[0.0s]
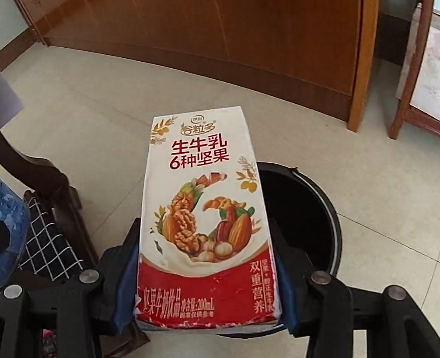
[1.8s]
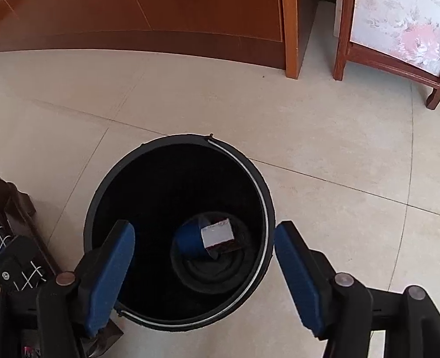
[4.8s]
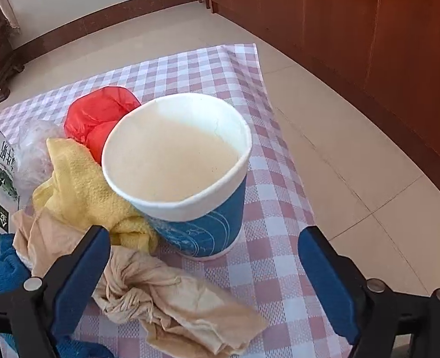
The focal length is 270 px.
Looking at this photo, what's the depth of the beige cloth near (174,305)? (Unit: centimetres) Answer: 12.2
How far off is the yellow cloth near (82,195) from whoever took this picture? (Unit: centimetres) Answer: 15.1
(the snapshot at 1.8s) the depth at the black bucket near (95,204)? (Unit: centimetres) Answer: 33.4
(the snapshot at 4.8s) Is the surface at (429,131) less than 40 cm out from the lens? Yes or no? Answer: no
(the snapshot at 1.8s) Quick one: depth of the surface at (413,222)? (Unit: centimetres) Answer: 45.6
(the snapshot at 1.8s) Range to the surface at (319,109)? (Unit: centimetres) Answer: 59.7
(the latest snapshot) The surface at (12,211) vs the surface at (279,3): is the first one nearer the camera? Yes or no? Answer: yes
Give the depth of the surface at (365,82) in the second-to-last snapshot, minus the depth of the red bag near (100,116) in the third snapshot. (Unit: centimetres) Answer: 39.6
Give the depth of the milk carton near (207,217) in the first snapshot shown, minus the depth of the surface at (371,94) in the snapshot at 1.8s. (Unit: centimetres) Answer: -48.0
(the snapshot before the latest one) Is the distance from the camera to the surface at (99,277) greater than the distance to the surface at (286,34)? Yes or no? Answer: no
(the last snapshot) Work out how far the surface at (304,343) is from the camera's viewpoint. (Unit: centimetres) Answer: 12.7
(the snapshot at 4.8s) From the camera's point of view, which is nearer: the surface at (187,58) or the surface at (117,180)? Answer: surface at (117,180)
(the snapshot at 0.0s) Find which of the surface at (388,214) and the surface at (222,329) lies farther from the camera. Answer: surface at (388,214)
